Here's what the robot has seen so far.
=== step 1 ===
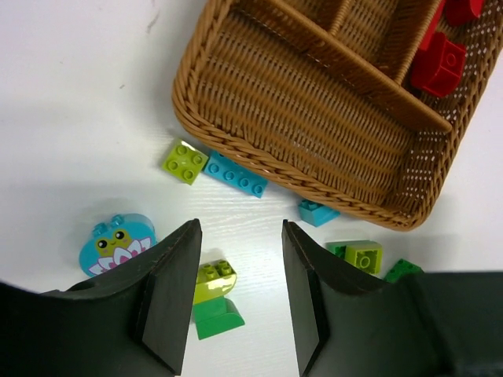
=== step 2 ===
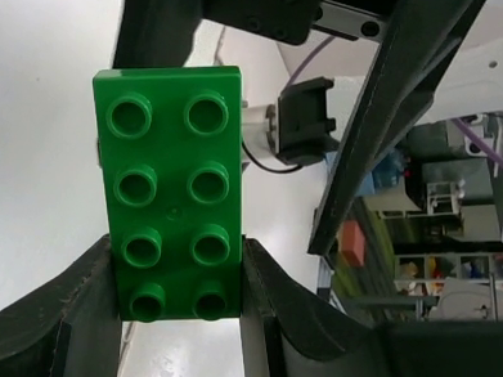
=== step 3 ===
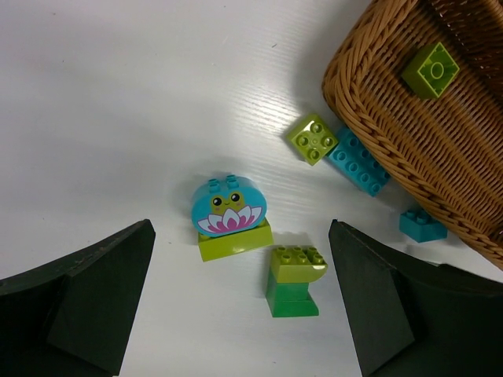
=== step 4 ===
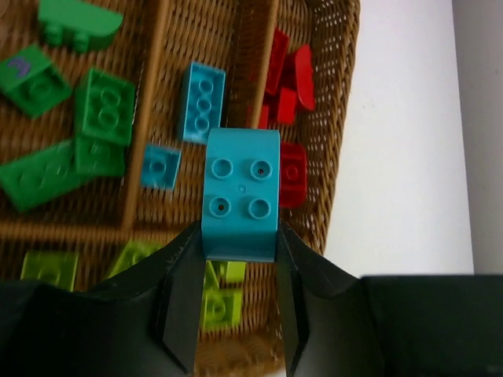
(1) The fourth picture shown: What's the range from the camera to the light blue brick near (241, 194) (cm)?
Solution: around 13.1 cm
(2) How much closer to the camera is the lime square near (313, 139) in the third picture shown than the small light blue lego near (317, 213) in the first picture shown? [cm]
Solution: 5.3 cm
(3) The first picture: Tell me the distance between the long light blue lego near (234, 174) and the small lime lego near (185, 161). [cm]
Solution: around 4.6 cm
